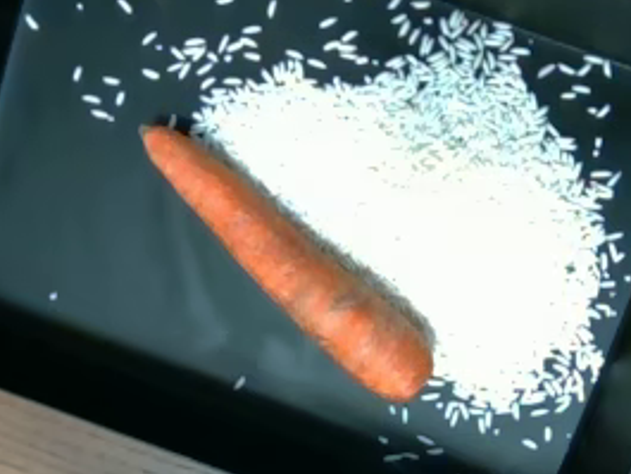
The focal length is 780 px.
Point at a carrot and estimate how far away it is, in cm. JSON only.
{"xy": [363, 329], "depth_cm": 26.7}
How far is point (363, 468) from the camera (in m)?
0.297
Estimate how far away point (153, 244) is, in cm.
29.5
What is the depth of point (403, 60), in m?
0.275
